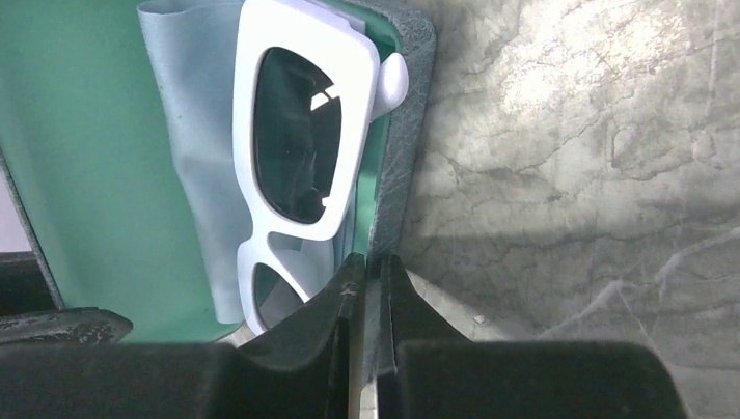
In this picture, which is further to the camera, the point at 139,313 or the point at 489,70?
the point at 139,313

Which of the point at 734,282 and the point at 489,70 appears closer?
the point at 734,282

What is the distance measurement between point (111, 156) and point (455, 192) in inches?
3.95

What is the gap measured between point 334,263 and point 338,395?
0.257 feet

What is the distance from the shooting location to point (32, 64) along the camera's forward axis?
114 mm

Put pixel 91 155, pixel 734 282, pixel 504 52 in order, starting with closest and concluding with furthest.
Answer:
pixel 734 282 → pixel 504 52 → pixel 91 155

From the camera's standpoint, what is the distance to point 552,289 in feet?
0.371

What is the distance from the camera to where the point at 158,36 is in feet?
0.371

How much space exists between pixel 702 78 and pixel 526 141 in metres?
0.037

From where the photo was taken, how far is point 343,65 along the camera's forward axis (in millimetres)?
103

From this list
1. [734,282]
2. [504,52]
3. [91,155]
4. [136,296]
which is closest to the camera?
[734,282]

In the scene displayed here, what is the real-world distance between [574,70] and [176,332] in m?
0.161

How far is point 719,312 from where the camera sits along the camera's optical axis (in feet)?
0.280

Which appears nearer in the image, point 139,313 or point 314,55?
point 314,55

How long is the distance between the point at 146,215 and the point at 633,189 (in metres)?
0.139

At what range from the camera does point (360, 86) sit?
0.102 metres

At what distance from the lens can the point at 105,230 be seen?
0.146 metres

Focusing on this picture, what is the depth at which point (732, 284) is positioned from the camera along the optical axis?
0.270 feet

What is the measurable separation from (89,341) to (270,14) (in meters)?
0.119

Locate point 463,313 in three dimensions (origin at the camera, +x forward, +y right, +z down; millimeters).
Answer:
(141, 29, 33)

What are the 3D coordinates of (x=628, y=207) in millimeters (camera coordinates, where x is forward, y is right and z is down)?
(93, 55, 0)

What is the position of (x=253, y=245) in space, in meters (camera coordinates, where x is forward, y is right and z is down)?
(0.149, -0.038, 0.012)

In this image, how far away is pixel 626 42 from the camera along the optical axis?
0.273ft
